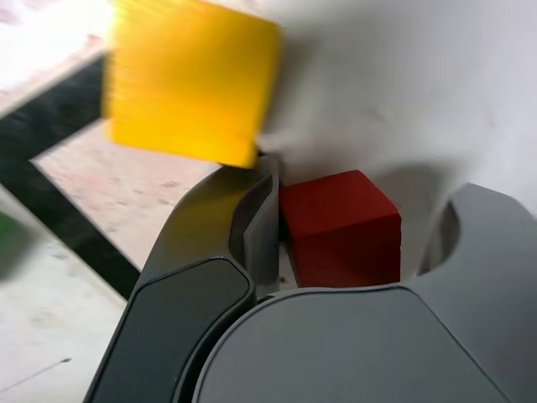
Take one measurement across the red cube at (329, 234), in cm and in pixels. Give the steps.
Real span ~ 3.8 cm
Edge pixels: (292, 242), (400, 221)
Span in pixels = sqrt((400 - 292)**2 + (242 - 221)**2) = 110 px
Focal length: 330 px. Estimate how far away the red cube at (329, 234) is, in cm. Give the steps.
Depth = focal length * real span / span in pixels = 330 * 3.8 / 110 = 11.4 cm
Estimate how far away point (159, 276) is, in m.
0.075
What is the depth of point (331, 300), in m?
0.063
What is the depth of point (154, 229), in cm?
14.7
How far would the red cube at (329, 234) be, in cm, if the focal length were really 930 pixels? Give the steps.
Depth = focal length * real span / span in pixels = 930 * 3.8 / 110 = 32.1 cm
